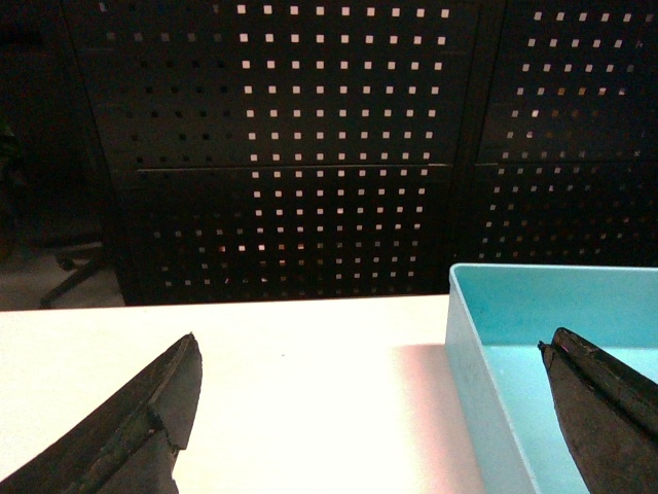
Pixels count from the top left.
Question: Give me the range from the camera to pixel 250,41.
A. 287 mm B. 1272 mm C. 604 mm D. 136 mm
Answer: C

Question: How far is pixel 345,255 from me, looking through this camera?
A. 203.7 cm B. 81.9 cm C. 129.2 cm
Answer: B

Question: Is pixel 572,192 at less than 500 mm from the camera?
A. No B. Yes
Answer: A

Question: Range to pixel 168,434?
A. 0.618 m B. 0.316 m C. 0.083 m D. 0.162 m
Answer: C

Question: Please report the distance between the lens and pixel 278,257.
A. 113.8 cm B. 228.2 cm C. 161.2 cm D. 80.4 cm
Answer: D

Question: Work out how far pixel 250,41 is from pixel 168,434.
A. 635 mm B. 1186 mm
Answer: A

